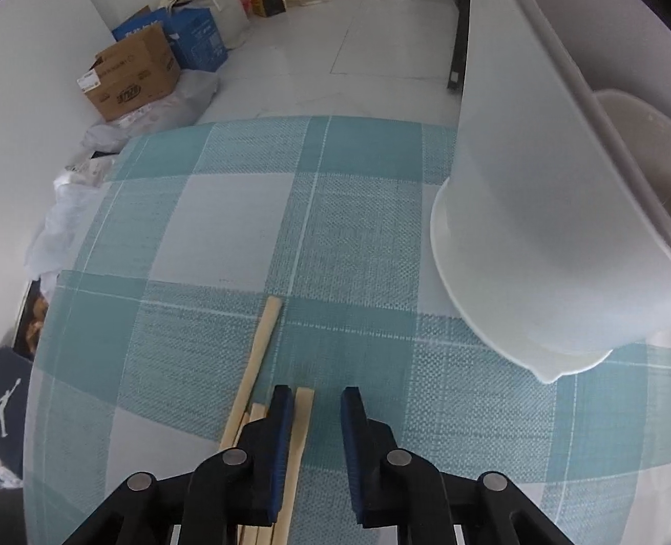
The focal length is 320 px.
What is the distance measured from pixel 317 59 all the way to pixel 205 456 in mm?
1156

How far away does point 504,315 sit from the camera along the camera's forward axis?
100 mm

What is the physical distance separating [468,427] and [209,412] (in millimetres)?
106

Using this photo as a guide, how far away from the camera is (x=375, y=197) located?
0.152 meters

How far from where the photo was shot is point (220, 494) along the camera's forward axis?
0.181ft

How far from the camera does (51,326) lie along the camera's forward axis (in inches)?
5.27

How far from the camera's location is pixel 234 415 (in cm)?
11.2

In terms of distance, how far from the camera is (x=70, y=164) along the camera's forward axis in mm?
663

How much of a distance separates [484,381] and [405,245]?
2.68 inches

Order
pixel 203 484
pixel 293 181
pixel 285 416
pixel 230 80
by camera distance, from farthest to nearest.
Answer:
pixel 230 80, pixel 293 181, pixel 285 416, pixel 203 484

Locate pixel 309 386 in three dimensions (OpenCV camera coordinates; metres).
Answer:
(-0.010, 0.044, 0.117)

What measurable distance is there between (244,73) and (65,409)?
1131 millimetres

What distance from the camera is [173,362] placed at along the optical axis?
124 millimetres

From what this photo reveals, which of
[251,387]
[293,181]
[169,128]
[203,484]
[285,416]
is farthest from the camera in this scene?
[169,128]

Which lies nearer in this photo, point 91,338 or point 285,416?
point 285,416

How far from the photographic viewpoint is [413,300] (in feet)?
0.425

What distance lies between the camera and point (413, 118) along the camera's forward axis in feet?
2.443

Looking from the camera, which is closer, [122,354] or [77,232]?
[122,354]

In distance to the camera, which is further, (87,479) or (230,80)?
(230,80)

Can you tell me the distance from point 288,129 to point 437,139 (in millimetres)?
88

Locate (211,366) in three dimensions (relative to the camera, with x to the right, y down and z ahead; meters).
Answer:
(-0.052, 0.039, 0.123)

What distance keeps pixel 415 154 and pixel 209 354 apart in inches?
5.69

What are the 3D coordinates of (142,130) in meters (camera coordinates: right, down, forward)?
(-0.508, -0.407, 0.679)
